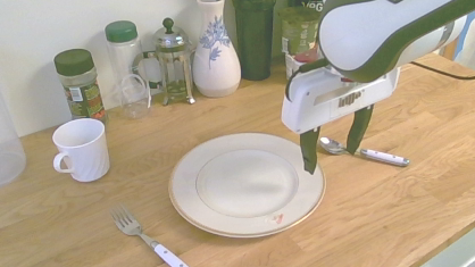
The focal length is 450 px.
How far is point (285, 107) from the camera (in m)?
0.60
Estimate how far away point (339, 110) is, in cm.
63.6
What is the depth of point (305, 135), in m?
0.66
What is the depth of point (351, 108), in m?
0.65
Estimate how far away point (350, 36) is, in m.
0.43
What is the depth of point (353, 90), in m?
0.63
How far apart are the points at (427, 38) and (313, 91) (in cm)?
16.9
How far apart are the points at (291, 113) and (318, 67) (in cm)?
6.9
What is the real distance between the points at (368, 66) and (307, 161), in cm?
27.8
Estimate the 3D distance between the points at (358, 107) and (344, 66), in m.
0.21
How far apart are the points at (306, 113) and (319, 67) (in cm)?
6.2
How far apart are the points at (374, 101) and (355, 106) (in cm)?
4.1
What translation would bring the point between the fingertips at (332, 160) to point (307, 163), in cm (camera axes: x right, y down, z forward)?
-4.4, 0.2, -2.9
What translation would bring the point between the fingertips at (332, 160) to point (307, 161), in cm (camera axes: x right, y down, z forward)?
-4.4, 0.1, -3.1
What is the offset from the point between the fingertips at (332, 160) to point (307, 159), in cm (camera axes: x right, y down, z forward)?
-4.4, -0.3, -3.5
